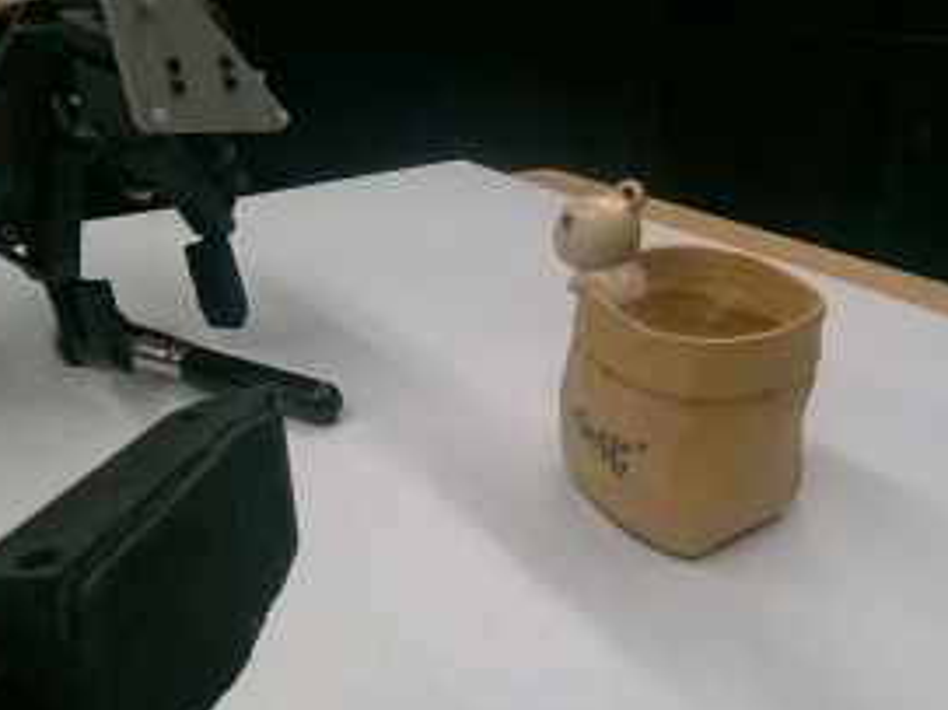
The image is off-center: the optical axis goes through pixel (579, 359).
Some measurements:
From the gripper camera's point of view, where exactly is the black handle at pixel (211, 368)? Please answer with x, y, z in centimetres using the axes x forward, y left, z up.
(32.2, 15.6, -0.4)

